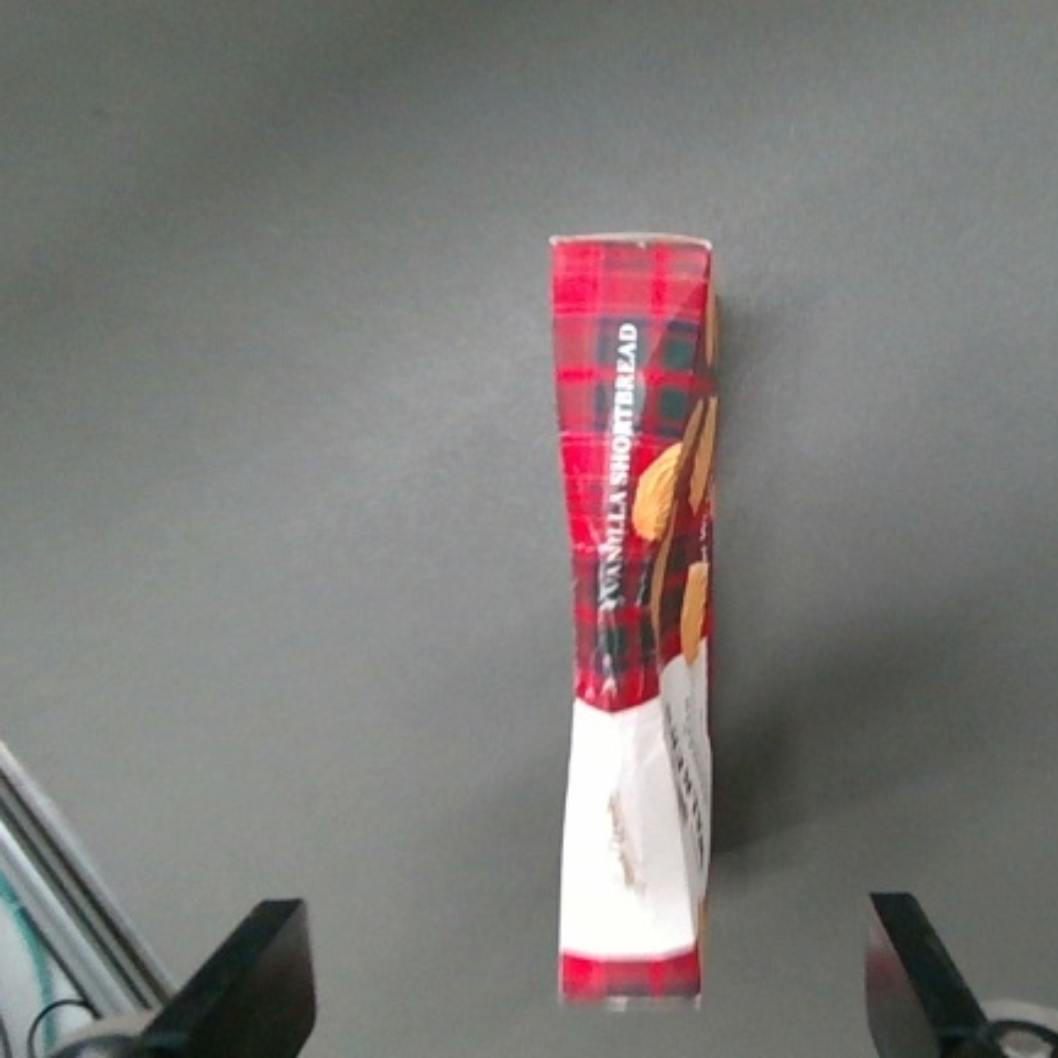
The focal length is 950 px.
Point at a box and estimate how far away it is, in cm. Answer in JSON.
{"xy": [640, 611], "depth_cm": 25.1}
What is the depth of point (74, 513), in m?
0.353
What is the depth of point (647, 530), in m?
0.247
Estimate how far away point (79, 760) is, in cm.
36.8
